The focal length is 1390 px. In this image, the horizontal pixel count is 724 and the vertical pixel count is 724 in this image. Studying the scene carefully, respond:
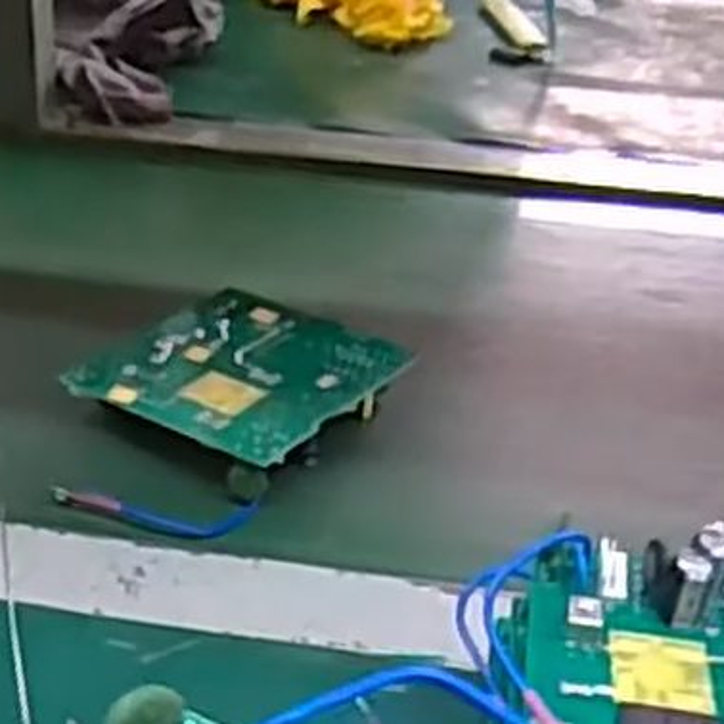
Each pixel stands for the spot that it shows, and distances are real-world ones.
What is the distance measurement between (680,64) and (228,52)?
13.13 inches

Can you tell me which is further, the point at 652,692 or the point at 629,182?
the point at 629,182

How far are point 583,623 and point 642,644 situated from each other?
0.018 metres

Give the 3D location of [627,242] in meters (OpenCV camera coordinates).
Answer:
(0.150, -0.067, 0.823)

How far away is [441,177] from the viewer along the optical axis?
87.7 cm

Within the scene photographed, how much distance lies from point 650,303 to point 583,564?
0.375 m

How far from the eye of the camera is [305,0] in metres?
1.111

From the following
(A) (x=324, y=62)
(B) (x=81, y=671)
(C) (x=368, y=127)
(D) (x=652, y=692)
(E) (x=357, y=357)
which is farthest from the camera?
(A) (x=324, y=62)

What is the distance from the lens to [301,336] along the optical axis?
0.666 meters

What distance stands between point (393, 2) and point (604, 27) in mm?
174

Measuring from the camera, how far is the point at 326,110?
954 millimetres

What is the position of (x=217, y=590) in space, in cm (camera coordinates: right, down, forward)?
(-5.6, 8.9, 53.3)

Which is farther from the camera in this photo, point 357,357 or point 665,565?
point 357,357

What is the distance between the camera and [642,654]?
0.406m

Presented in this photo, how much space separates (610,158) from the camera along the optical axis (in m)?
0.908

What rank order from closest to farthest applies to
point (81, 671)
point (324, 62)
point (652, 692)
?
1. point (652, 692)
2. point (81, 671)
3. point (324, 62)

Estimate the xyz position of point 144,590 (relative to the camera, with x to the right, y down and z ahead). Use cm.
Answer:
(-8.4, 8.8, 52.9)

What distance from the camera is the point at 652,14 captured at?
117.3 centimetres

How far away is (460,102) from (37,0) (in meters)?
0.291

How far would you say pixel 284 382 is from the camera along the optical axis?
2.062ft

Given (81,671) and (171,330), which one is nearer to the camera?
(81,671)

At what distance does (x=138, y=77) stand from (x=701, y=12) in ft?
1.661

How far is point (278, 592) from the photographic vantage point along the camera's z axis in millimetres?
534
